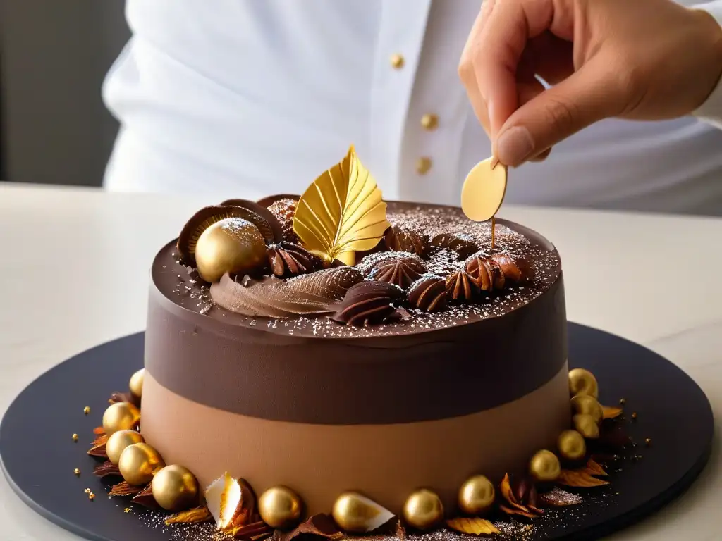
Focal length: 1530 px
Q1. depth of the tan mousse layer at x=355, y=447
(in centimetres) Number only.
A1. 62.0

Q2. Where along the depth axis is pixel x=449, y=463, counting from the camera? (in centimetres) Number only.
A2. 63.1

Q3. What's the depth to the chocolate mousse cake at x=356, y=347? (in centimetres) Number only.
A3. 61.0

